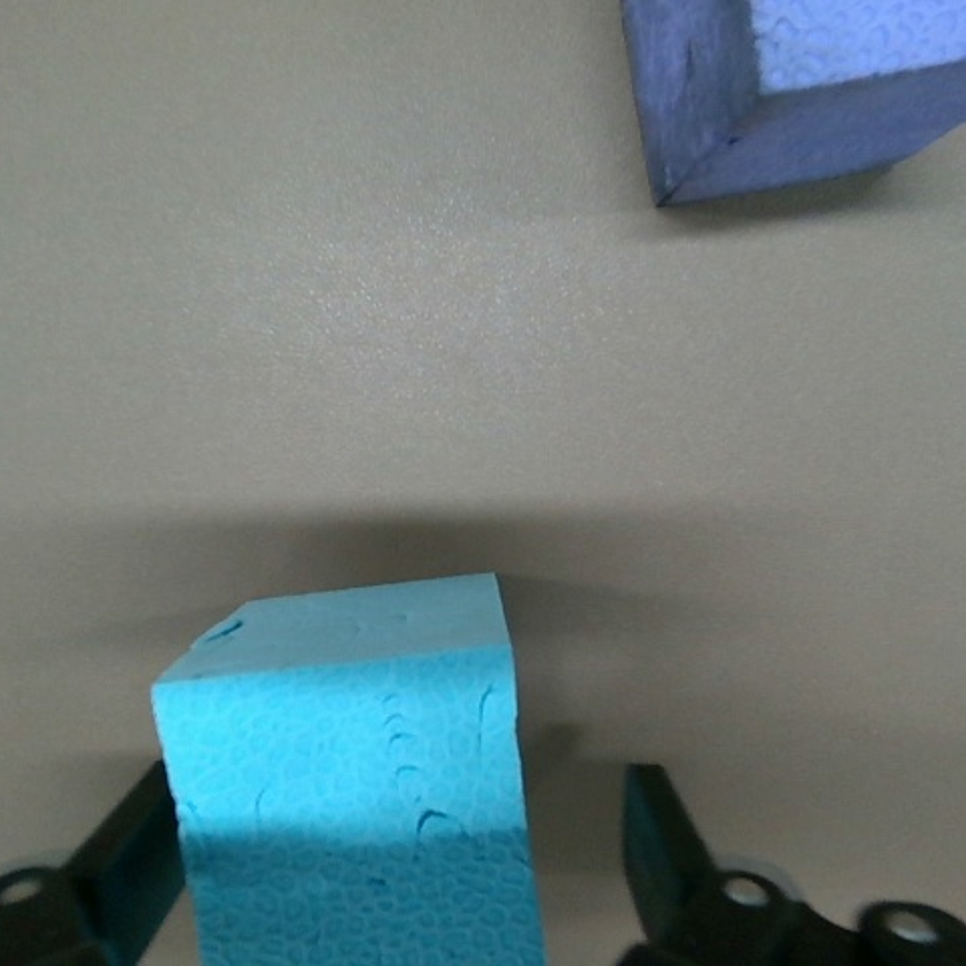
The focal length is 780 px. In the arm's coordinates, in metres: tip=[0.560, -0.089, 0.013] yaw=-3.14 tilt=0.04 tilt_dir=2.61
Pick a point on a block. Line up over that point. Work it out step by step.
Block: pixel (345, 785)
Where the gripper would land: (412, 786)
Error right in the image ≈ -0.009 m
Error up in the image ≈ 0.019 m
Image right, in the arm's axes = (cos(yaw), sin(yaw)) = (cos(-3.14), sin(-3.14)) = (-1.000, -0.002)
Image up, in the arm's axes = (-sin(yaw), cos(yaw)) = (0.002, -1.000)
Move = error right × image right + error up × image up = -0.009 × (-1.000, -0.002) + 0.019 × (0.002, -1.000) = (0.009, -0.019) m
Target = tip + move = (0.560, -0.089) + (0.009, -0.019) = (0.569, -0.108) m
Length of the move = √(0.009² + (-0.019)²) = 0.021 m
Lined up to begin with (within 0.02 m)? 0.021 ≥ 0.02, so no
